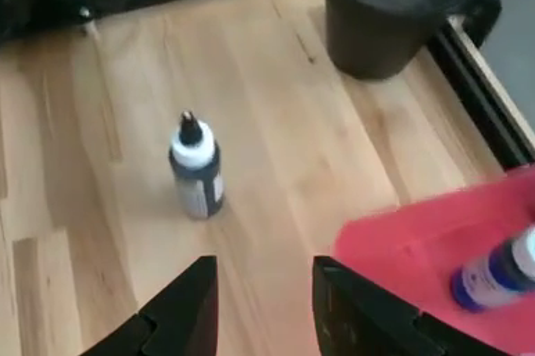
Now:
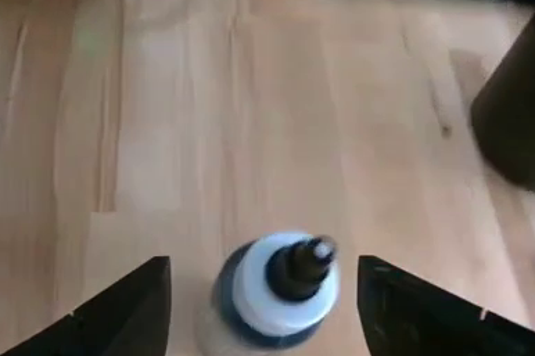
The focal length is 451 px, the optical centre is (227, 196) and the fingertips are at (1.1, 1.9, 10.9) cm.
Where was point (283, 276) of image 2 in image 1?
[187, 136]
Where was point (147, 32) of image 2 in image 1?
[113, 57]
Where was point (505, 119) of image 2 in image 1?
[339, 44]
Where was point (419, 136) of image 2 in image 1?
[295, 68]
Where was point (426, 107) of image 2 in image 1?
[297, 50]
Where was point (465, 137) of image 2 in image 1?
[326, 61]
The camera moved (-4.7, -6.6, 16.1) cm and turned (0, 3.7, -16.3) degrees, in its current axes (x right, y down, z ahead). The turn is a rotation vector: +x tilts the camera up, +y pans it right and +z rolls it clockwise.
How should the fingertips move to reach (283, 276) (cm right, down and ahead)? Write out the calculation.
In image 1: (187, 136)
Lens distortion: small
Corrected for the turn = (187, 136) rotated by (0, -3.7, 16.3) degrees = (176, 123)
Shift in y = 123 - 276 = -153 px
Pixels from centre = 123 - 196 = -73 px
Depth = (focal length · move down - pixels from centre · move ahead) / shift = (451 · (-6.6) - (-73) · 16.1) / (-153) = (-2976.6 - (-1175.3)) / (-153) = -1801.3 / (-153) = 11.8 cm
Right of the camera = (x - centre x) · depth / focal length = (283 - 227) · 11.8 / 451 = 1.5 cm
Down from the camera = (y - centre y) · depth / focal length = (276 - 196) · 11.8 / 451 = 2.1 cm
Offset = (right, down, depth) - fingertips = (1.5, 2.1, 11.8) - (1.1, 1.9, 10.9) = (0.4, 0.2, 0.9) cm
Would closing now pinch that exact spot? maybe
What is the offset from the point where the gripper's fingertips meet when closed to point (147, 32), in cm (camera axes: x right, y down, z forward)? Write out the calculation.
In image 1: (113, 57)
Lens distortion: small, but there's too little parallax to triangulate reliably
Estimated depth ≈ 26.9 cm
Right of the camera = (x - centre x) · depth / focal length = (147 - 227) · 26.9 / 451 = -4.8 cm
Down from the camera = (y - centre y) · depth / focal length = (32 - 196) · 26.9 / 451 = -9.8 cm
Offset = (right, down, depth) - fingertips = (-4.8, -9.8, 26.9) - (1.1, 1.9, 10.9) = (-5.9, -11.7, 16.0) cm
Would closing now pinch that exact spot? no
